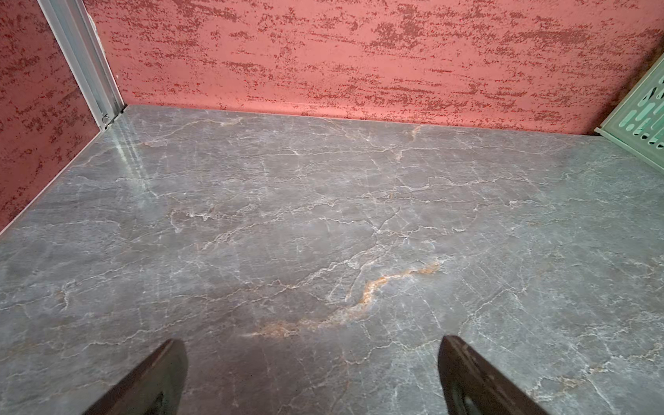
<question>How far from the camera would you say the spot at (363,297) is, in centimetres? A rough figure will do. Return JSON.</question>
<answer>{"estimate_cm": 22}</answer>
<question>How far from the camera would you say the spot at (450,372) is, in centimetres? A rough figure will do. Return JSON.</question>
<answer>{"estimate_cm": 9}</answer>
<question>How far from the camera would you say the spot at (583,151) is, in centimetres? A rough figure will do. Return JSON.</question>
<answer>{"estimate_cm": 44}</answer>
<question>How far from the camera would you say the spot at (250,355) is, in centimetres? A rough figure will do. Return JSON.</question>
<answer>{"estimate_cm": 18}</answer>
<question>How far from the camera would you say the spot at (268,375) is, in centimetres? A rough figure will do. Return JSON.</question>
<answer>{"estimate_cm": 17}</answer>
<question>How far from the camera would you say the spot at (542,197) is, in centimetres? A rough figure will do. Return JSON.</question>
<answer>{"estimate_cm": 35}</answer>
